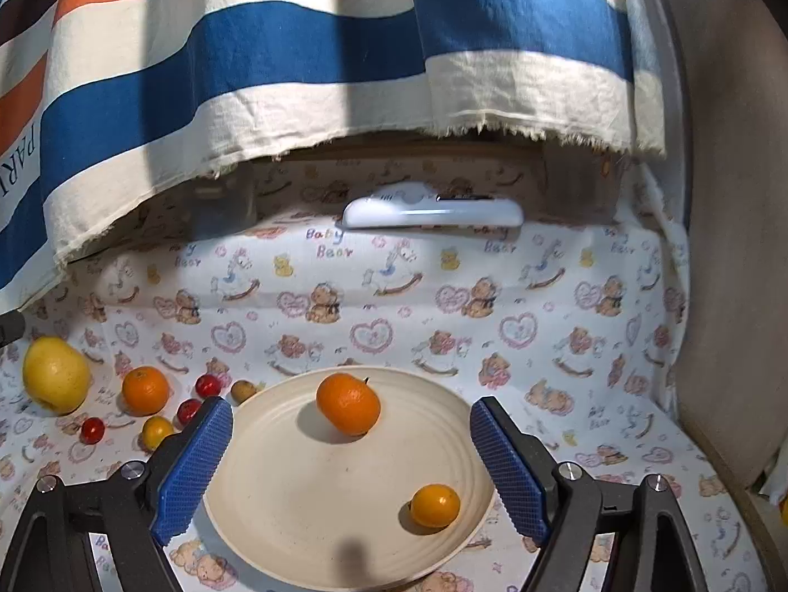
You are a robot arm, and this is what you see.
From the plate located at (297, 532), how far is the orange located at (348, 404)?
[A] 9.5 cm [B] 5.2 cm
[A] 9.5 cm
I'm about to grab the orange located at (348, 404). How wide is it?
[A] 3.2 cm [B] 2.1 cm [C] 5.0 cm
[C] 5.0 cm
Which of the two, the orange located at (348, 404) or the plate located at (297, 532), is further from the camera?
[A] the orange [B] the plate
[A] the orange
